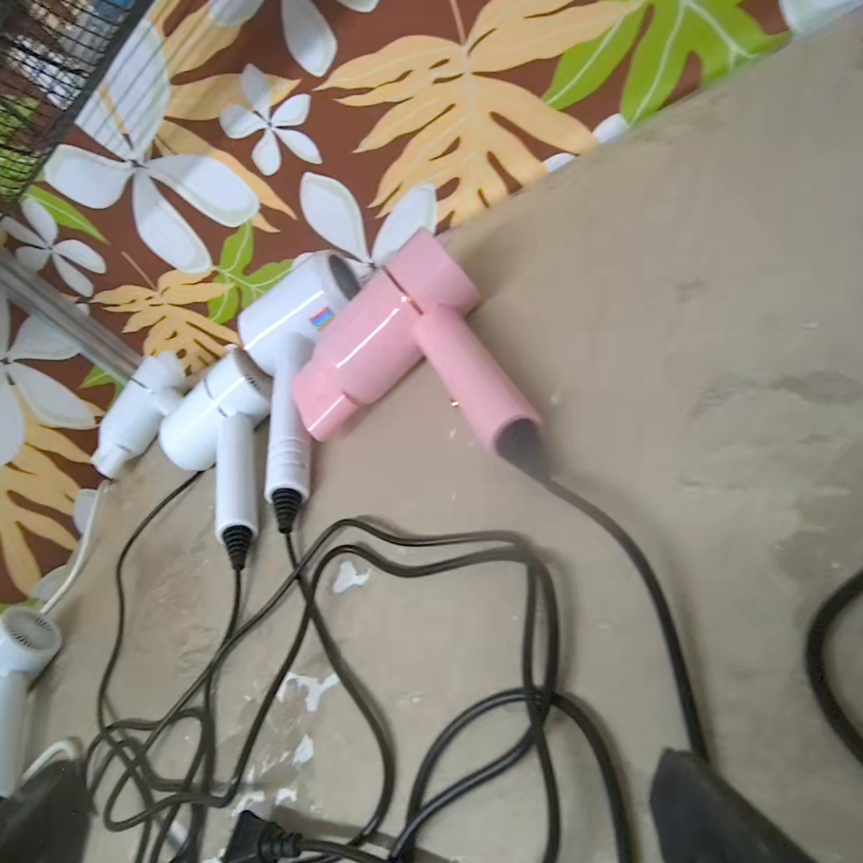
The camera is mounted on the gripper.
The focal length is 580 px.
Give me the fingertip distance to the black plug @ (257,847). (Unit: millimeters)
The black plug @ (257,847) is 234 mm away.
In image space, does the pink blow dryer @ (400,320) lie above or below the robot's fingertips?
In the image, the pink blow dryer @ (400,320) is above the robot's fingertips.
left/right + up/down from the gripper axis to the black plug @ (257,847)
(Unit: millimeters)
Go 54 mm left and 197 mm down.
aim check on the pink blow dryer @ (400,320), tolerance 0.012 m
nope
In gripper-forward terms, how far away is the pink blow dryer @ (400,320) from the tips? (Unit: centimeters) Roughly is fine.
Around 35 cm to go.
